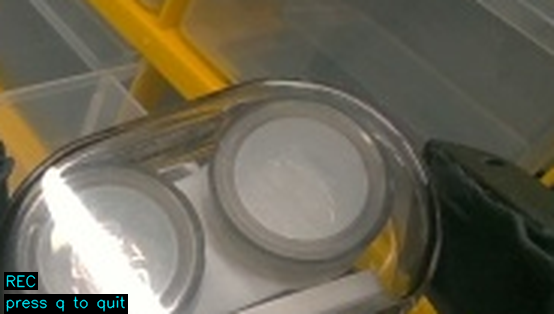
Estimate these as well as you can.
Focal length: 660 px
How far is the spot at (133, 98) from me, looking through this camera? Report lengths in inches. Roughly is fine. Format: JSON {"estimate_in": 9}
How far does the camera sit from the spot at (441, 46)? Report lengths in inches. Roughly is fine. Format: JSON {"estimate_in": 7}
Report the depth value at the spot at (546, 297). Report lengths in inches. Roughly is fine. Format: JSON {"estimate_in": 3}
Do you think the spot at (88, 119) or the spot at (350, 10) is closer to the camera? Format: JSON {"estimate": "spot at (350, 10)"}
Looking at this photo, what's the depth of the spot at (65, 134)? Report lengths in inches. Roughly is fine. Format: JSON {"estimate_in": 8}
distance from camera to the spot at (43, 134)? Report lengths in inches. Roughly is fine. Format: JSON {"estimate_in": 8}
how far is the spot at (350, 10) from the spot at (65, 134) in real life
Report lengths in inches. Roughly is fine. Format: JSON {"estimate_in": 4}
